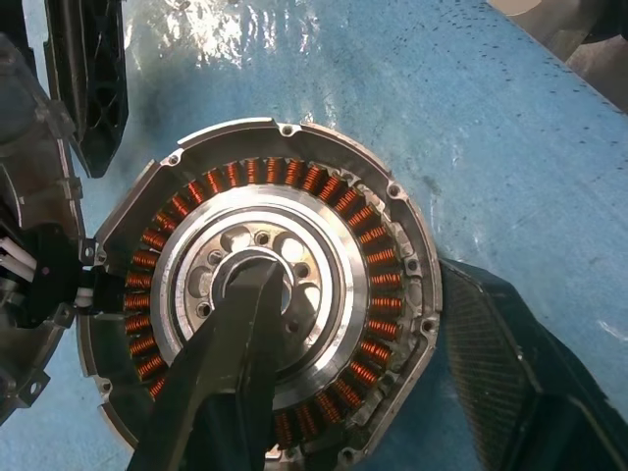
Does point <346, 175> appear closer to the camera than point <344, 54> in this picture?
yes

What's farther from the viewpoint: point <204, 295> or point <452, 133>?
point <452, 133>

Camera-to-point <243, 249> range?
0.111 meters

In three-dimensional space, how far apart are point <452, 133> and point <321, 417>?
0.103 meters

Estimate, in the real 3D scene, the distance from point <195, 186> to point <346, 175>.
0.046 meters

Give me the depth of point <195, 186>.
0.117 meters

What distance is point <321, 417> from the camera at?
0.098 meters

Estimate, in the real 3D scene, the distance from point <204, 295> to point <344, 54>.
0.118 meters

